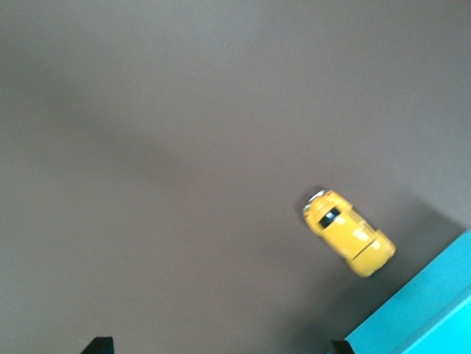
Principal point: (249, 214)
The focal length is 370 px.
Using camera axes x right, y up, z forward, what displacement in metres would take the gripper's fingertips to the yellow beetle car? (0.093, 0.059, 0.209)
